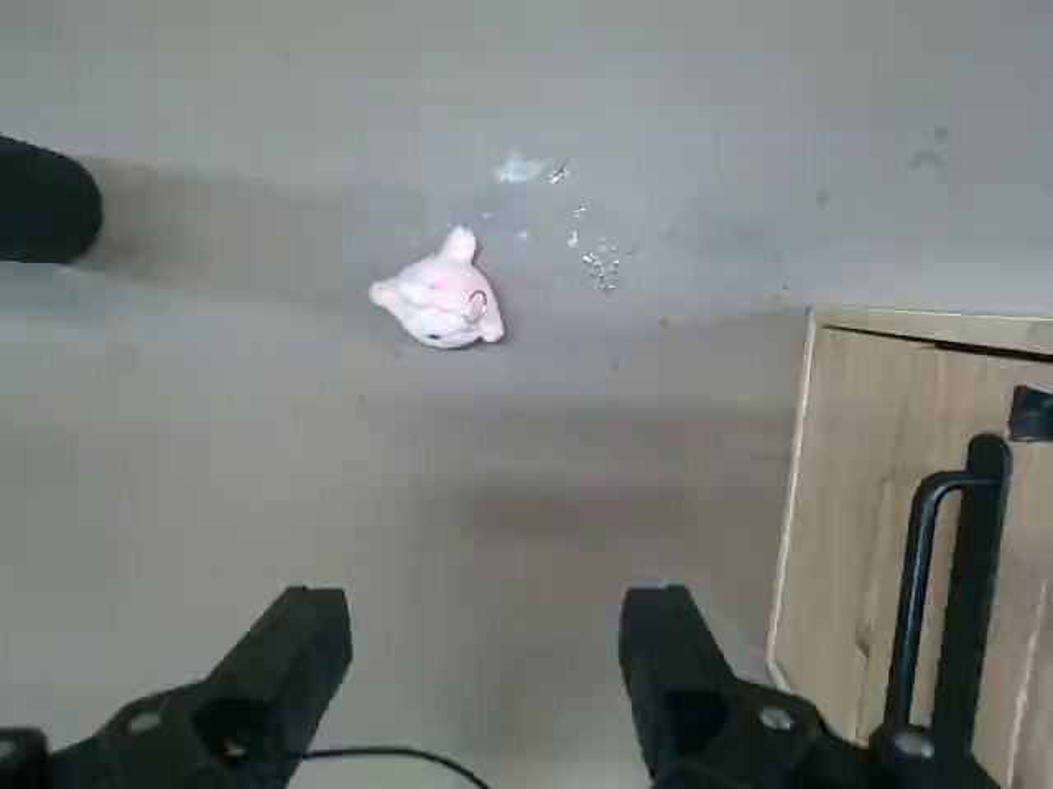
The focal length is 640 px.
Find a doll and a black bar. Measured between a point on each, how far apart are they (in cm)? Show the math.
Doll: at (440, 299), depth ≈ 48.2 cm
Black bar: at (973, 579), depth ≈ 32.1 cm
Gap in the image plane ≈ 33.9 cm
Depth gap = 48.2 − 32.1 = 16.1 cm
Distance = √(gap in the image plane² + depth gap²) = √(33.9² + 16.1²) = 37.5 cm
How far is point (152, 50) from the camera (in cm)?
53.0
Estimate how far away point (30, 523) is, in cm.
60.3
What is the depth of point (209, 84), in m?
0.533
